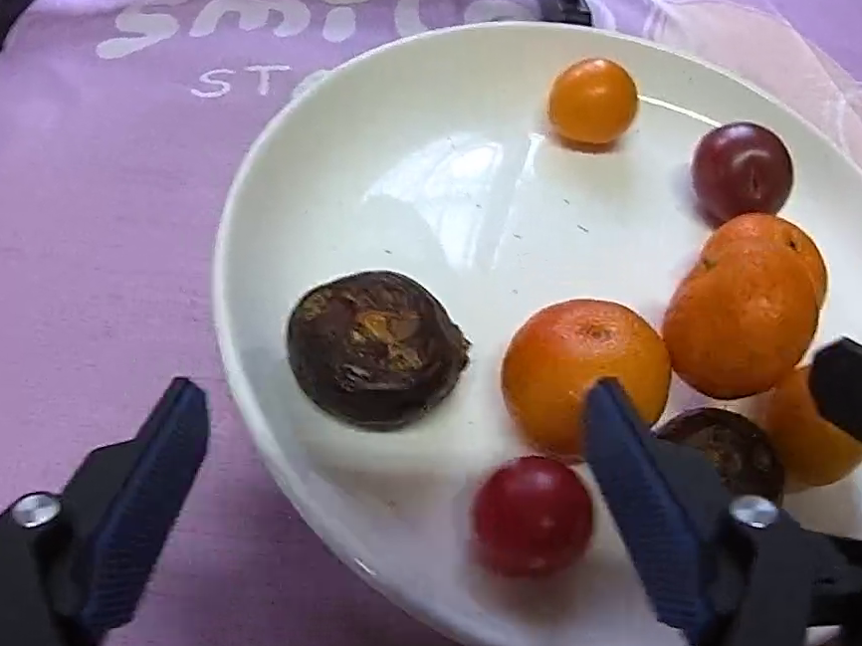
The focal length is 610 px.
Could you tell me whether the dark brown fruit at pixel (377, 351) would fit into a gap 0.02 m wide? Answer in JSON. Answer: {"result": false}
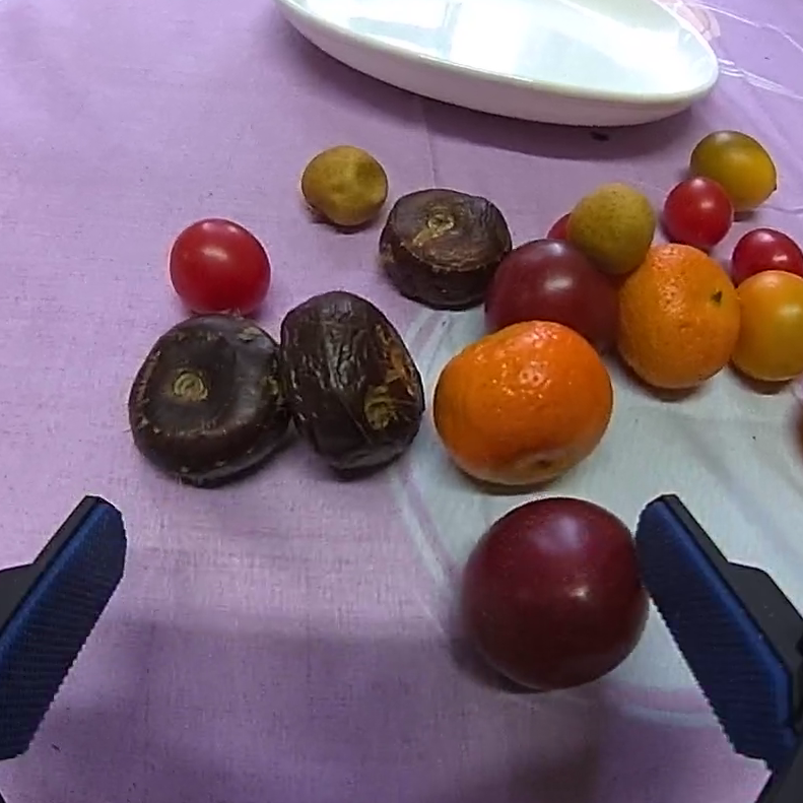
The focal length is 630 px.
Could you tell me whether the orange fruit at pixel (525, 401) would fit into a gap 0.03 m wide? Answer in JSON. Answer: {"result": false}
